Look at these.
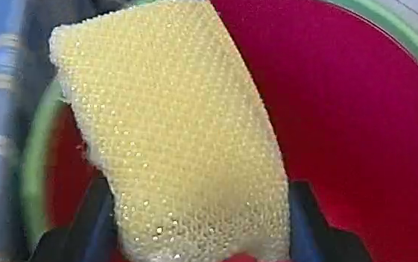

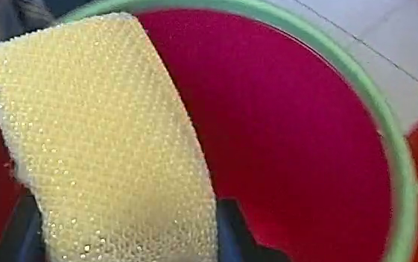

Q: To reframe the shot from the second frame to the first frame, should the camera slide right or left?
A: left
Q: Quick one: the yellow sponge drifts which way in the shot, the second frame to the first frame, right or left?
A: right
